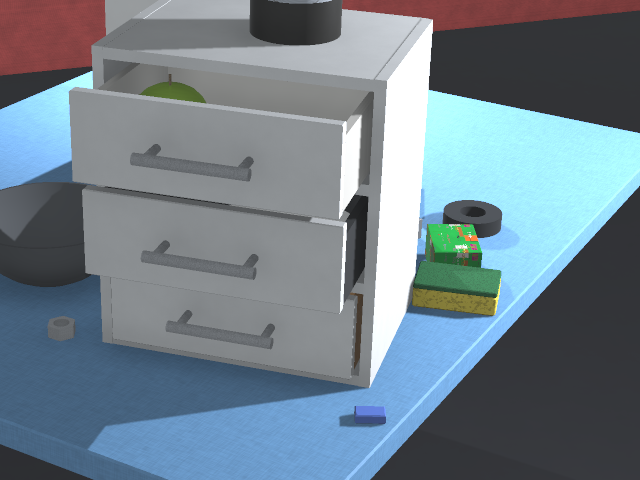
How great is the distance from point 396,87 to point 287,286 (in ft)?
0.671

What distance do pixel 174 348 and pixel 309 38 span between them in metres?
0.332

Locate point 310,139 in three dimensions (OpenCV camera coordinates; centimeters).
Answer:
(-0.8, -8.4, 114.6)

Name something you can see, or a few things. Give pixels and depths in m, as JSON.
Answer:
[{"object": "box", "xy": [453, 245], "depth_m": 1.538}]

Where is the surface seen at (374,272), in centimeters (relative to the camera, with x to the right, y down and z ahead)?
(5.1, 3.0, 127.9)

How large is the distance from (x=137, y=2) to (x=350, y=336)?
1.622 feet

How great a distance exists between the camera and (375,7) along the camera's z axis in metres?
5.113

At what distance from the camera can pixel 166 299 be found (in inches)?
52.73

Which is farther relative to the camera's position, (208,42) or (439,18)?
(439,18)

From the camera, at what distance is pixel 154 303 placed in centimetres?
134.5

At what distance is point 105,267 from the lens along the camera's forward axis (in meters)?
1.275

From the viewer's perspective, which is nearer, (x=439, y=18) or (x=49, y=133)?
(x=49, y=133)

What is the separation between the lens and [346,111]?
53.29 inches

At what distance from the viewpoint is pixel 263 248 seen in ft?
4.009

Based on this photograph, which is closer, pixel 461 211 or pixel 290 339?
pixel 290 339

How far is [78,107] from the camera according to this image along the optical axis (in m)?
1.194

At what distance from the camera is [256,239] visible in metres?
1.220

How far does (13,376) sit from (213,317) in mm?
201
